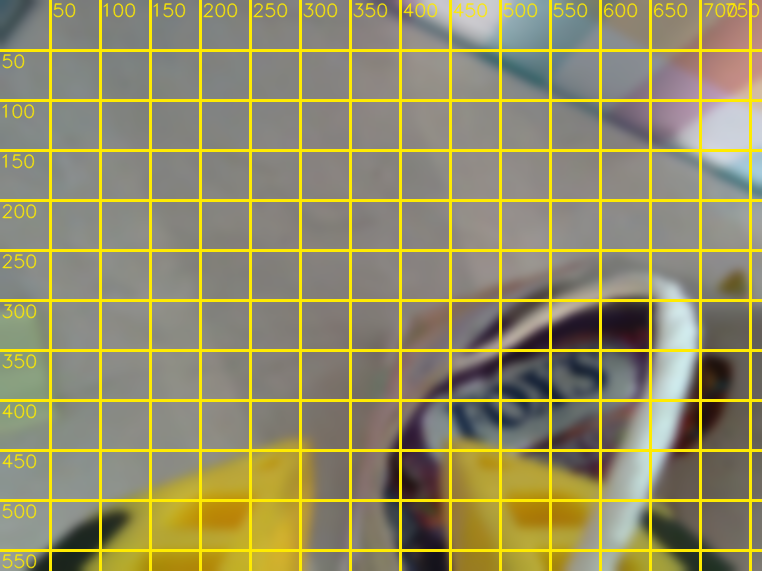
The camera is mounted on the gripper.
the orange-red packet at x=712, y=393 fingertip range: 22 cm
